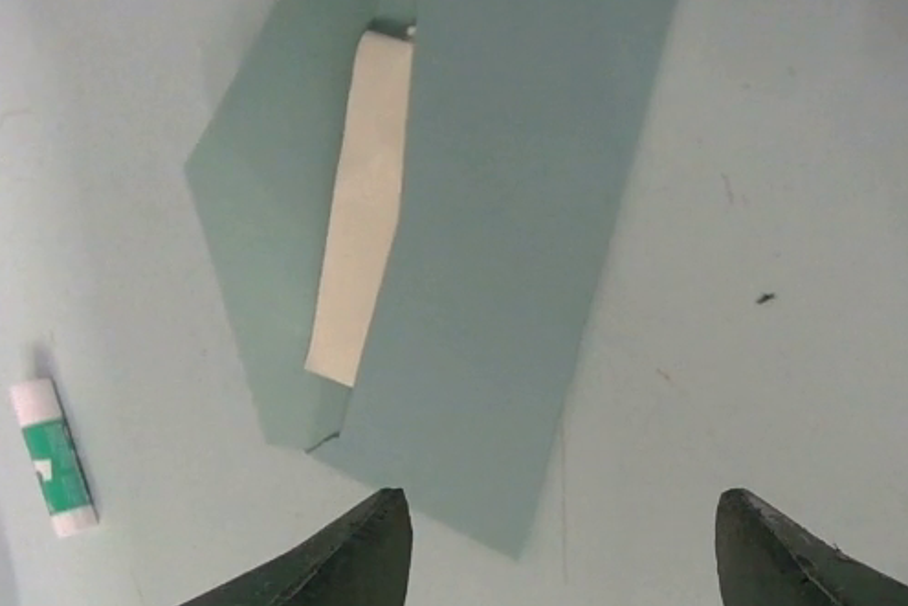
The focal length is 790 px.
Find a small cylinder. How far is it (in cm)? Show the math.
Position in the image: (39, 414)
Opposite edges: (29, 382), (79, 532)
Span in pixels = √((79 - 29)² + (532 - 382)²) = 158 px
Actual span ≈ 8.1 cm
Depth = focal length · actual span / span in pixels = 790 · 8.1 / 158 = 40.5 cm
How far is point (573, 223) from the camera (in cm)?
26.7
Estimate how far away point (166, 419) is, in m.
0.379
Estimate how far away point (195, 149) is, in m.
0.337
